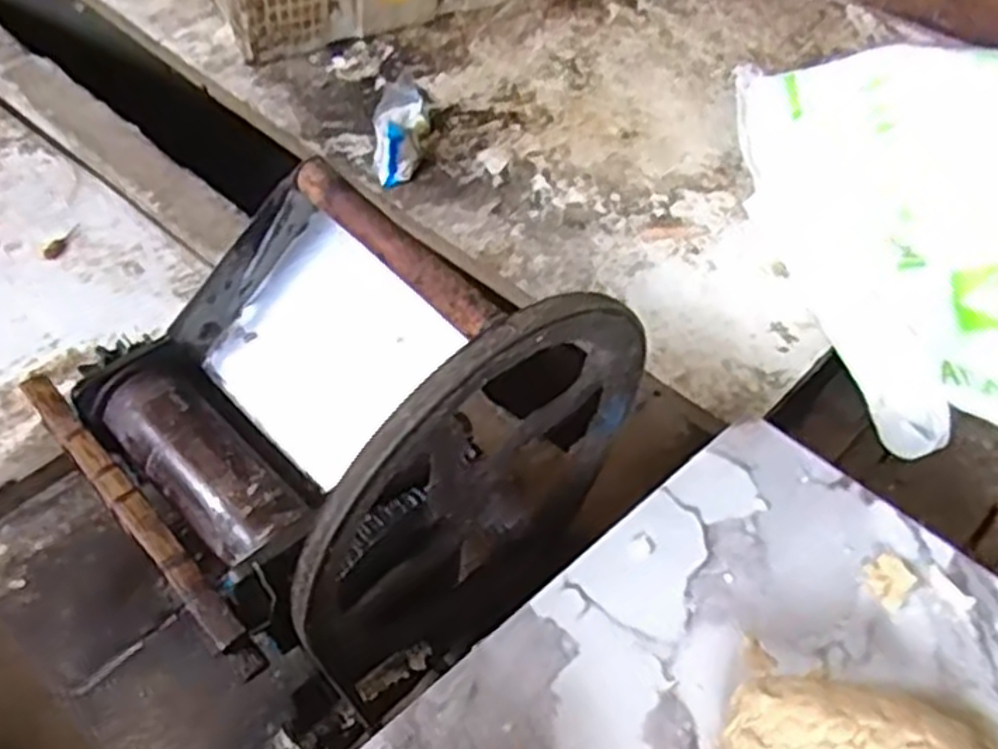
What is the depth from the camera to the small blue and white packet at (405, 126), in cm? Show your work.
Edge pixels: (400, 78), (402, 184)
Physical span across the line of sight ≈ 12.0 cm
Span in the image = √((402 − 400)² + (184 − 78)²) = 106 px
Focal length ≈ 900 px
Depth = focal length × physical span / span in the image = 900 × 12.0 / 106 = 101.9 cm
